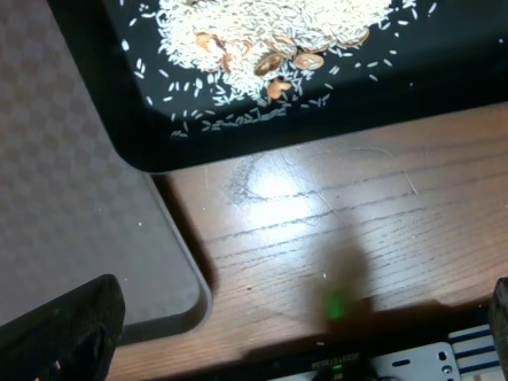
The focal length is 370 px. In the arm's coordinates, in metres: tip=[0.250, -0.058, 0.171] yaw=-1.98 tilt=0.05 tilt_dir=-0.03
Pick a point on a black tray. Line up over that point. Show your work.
Black tray: pixel (479, 55)
Going straight down, the gripper lands at: (307, 136)
Error right in the image ≈ 0.111 m
Error up in the image ≈ 0.048 m
Image right, in the arm's axes = (cos(yaw), sin(yaw)) = (cos(-1.98), sin(-1.98)) = (-0.398, -0.917)
Image up, in the arm's axes = (-sin(yaw), cos(yaw)) = (0.917, -0.398)
Move = error right × image right + error up × image up = 0.111 × (-0.398, -0.917) + 0.048 × (0.917, -0.398) = (0.000, -0.121) m
Goal = tip + move = (0.250, -0.058) + (0.000, -0.121) = (0.250, -0.179) m
Distance to move = √(0.000² + (-0.121)²) = 0.121 m
Lined up to begin with (within 0.02 m)? 0.121 ≥ 0.02, so no
